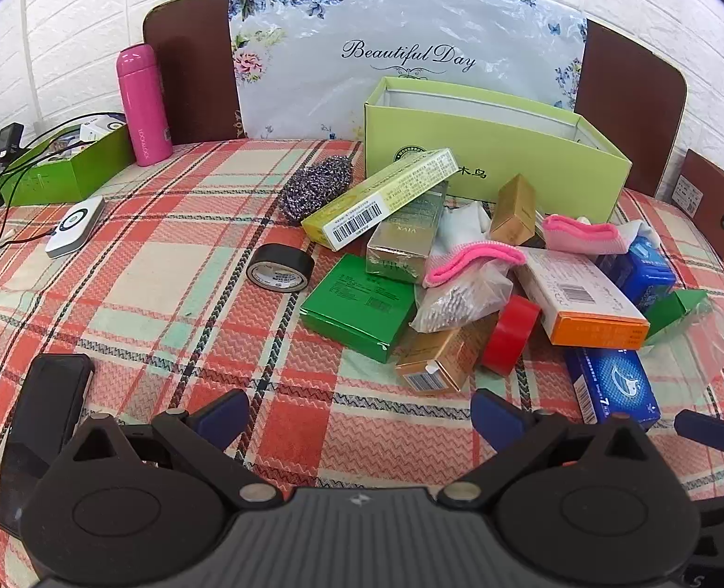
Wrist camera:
> What distance is the gold carton @ (439, 360) from the camera at?
a. 11 centimeters
b. 16 centimeters
b. 16 centimeters
> In this picture, how far from the camera is the flat green box @ (357, 306)?
a. 45 centimeters
b. 21 centimeters
b. 21 centimeters
> Let me check the distance from the pink bottle @ (145, 106) to the orange-and-white box @ (584, 297).
a. 22 centimeters
b. 36 centimeters
c. 57 centimeters
d. 14 centimeters
c. 57 centimeters
> Is the orange-and-white box @ (584, 297) farther from the camera than the open lime-green box @ (495, 145), or is it the other way around?
a. the orange-and-white box
b. the open lime-green box
b. the open lime-green box
> Looking at this photo, is the blue box @ (614, 388) or the pink bottle @ (145, 106) farther from where the picture was taken?
a. the pink bottle
b. the blue box
a. the pink bottle
> What's the distance from my viewpoint to point (386, 331)?
a. 168 centimeters
b. 82 centimeters
c. 20 centimeters
d. 40 centimeters
c. 20 centimeters
> How far does point (377, 334) lie from the point of view of this shot?
a. 35 centimeters
b. 20 centimeters
b. 20 centimeters
